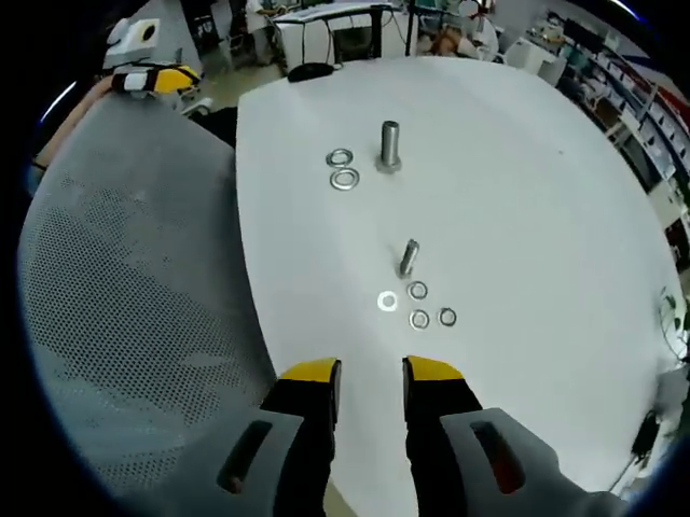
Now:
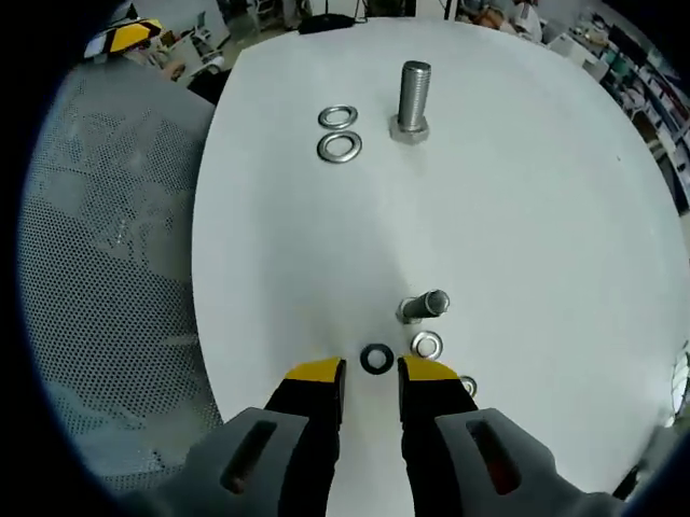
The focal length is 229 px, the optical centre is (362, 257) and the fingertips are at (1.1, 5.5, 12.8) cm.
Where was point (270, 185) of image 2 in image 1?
[299, 208]
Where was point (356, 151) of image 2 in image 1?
[355, 181]
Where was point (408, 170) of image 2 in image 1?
[392, 192]
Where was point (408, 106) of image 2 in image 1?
[387, 150]
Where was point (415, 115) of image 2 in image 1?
[392, 155]
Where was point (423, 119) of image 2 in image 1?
[397, 157]
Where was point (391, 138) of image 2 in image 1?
[378, 171]
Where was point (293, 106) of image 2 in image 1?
[302, 151]
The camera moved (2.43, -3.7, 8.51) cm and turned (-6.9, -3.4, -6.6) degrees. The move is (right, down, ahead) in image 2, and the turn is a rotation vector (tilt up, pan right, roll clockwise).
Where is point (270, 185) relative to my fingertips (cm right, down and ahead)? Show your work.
Match in image 1: (299, 208)
Lens distortion: too large to triangulate
Estimated depth ~ 16.0 cm
Right of the camera ~ -7.1 cm
Down from the camera ~ -5.5 cm
Offset = (right, down, depth) - fingertips = (-7.1, -5.5, 16.0) - (1.1, 5.5, 12.8) = (-8.2, -11.0, 3.2) cm
Would the fingertips close on that exact spot? no
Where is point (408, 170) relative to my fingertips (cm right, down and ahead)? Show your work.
Match in image 1: (392, 192)
Lens distortion: small
With the camera's turn undone = (392, 192) rotated by (6.9, 3.4, 6.6) degrees = (417, 165)
Disparity in x = 417 - 408 = 9 px, too small to triangulate
Estimated depth ~ 15.6 cm
Right of the camera ~ 3.3 cm
Down from the camera ~ -6.3 cm
Offset = (right, down, depth) - fingertips = (3.3, -6.3, 15.6) - (1.1, 5.5, 12.8) = (2.2, -11.8, 2.8) cm
Would the fingertips close on that exact spot? no
